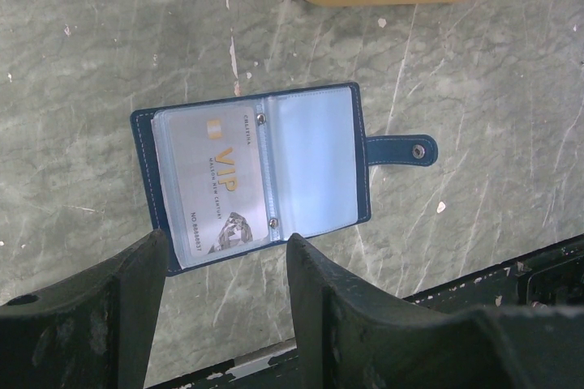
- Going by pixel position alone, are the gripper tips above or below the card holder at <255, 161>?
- The gripper tips appear below the card holder at <255, 161> in the image.
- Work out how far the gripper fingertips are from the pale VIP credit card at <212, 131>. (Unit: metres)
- Approximately 0.082 metres.
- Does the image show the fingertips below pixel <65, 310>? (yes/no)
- No.
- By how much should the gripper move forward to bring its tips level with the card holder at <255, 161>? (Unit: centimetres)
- 7.6 centimetres or so.
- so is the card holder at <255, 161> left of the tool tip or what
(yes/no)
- no
